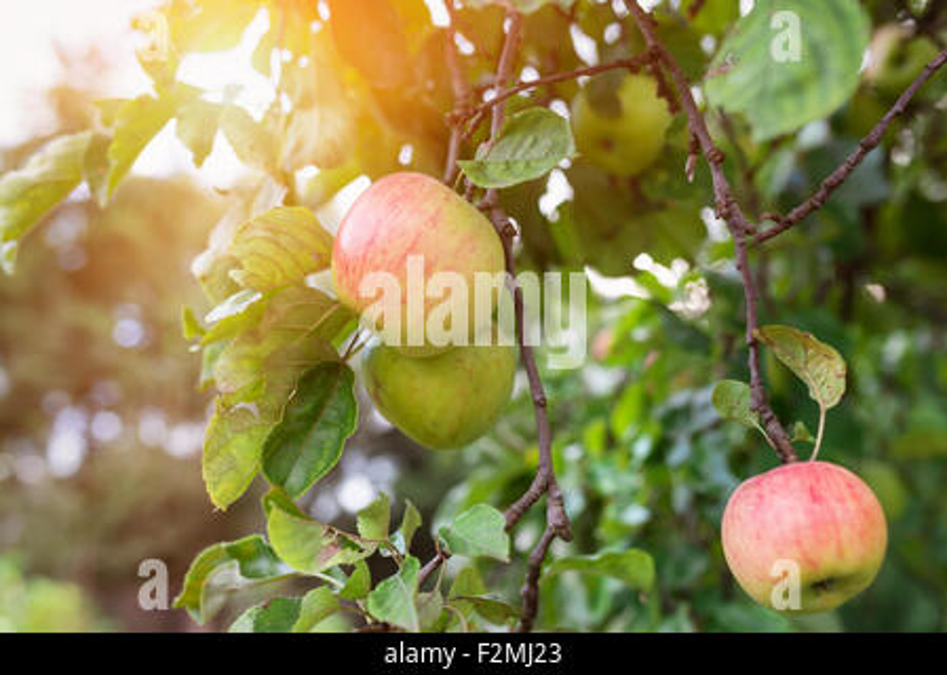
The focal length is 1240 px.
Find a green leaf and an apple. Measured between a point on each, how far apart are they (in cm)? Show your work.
Green leaf: at (313, 429), depth: about 52.5 cm
Apple: at (412, 258), depth: about 49.7 cm
Offset across the image: about 8.3 cm
Depth offset = 52.5 - 49.7 = 2.8 cm
Straight-line distance = sqrt(offset across the image^2 + depth offset^2) = sqrt(8.3^2 + 2.8^2) = 8.8 cm
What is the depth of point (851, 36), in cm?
41.8
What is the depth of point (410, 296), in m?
0.499
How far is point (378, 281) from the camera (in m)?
0.499
